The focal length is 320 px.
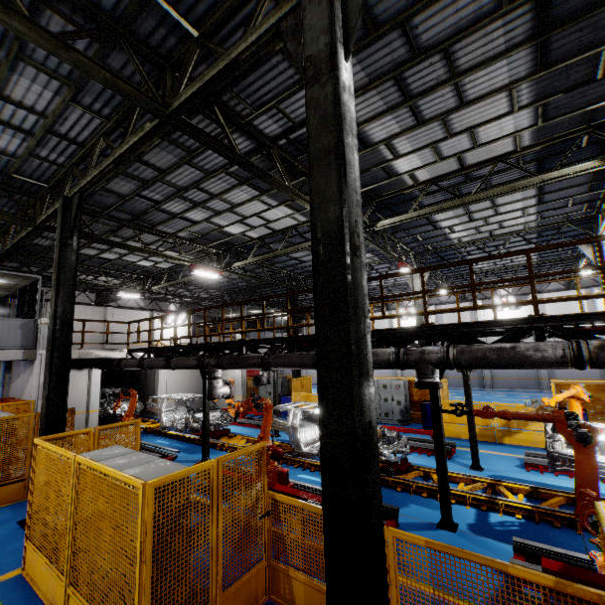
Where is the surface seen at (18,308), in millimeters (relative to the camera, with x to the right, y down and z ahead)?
(-13146, 285, 14442)

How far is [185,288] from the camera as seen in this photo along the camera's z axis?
25.3 m

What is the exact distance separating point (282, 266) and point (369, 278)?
12.4 metres

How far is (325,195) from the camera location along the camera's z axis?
330 centimetres

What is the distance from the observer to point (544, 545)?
527 cm

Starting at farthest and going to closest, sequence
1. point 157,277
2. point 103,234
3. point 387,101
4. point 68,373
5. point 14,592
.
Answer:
1. point 157,277
2. point 103,234
3. point 68,373
4. point 387,101
5. point 14,592

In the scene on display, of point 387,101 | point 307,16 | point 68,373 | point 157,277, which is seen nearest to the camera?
point 307,16

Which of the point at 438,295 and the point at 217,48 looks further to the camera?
the point at 438,295

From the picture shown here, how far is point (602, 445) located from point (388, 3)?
10.1 metres

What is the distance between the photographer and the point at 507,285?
979 cm

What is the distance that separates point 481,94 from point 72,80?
8603 millimetres

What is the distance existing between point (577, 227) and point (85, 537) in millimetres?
19107

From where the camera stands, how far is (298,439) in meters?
10.2

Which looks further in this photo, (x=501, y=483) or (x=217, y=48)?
(x=501, y=483)

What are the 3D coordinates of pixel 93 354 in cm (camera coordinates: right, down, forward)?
(-938, 233, 1407)

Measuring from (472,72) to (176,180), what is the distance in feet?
26.9

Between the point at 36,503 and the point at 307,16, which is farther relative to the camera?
the point at 36,503

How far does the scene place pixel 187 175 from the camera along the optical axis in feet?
31.9

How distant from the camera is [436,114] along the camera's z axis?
770cm

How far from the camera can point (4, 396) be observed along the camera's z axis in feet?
46.1

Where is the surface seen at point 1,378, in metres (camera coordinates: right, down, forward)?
(-13.77, 3.50, 14.23)

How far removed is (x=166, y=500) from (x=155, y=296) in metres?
27.0

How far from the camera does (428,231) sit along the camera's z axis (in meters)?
15.1
